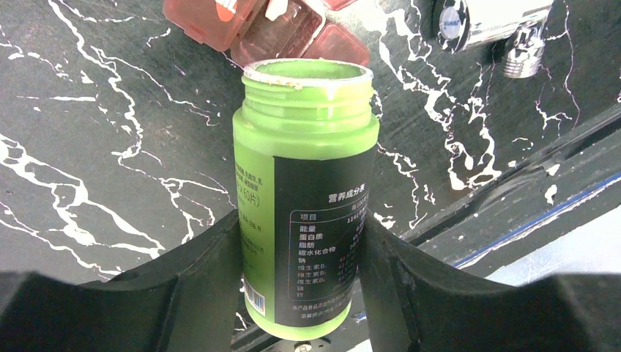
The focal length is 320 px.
1. Tell me the distance between the camera and the uncapped green bottle. Give it in inches. Answer in a sentence.
Measured from the camera, the uncapped green bottle is 3.5 inches away.
2. What distance separates point column 432, row 296 from the camera, in inches? Answer in a sentence.
The distance between the lens and point column 432, row 296 is 2.4 inches.
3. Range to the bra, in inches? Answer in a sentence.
This photo doesn't show any bra.
4. What's the spatial distance between point column 147, row 199 and point column 474, row 136, in inches? Answer in a sentence.
Point column 474, row 136 lies at a distance from point column 147, row 199 of about 8.9 inches.
